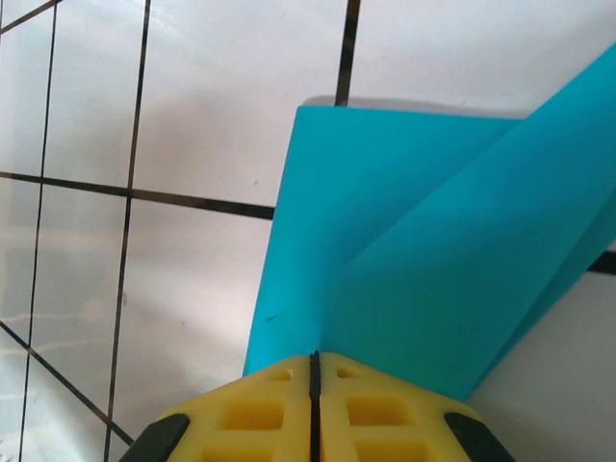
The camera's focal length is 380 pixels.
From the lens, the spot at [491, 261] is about 0.069m away.
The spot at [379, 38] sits 0.089m from the camera.
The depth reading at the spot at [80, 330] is 0.182m.
